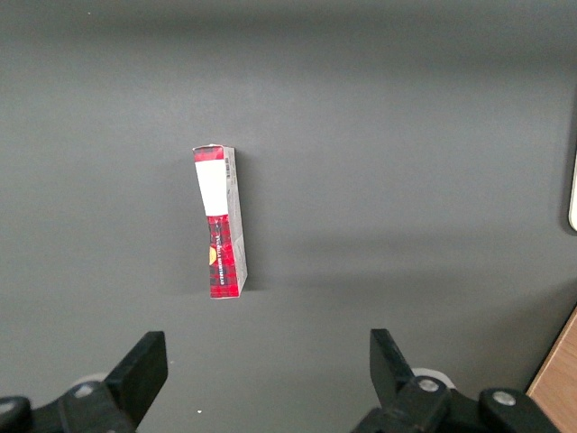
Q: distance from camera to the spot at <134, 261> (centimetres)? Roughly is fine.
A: Approximately 55 cm.
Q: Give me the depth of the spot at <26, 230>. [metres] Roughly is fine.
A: Approximately 0.53 m.
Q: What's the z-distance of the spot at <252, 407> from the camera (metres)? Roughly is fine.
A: Approximately 0.60 m.
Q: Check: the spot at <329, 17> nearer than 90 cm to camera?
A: Yes.
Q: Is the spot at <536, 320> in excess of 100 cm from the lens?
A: No.
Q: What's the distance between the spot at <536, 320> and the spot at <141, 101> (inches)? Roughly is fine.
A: Approximately 28 in.
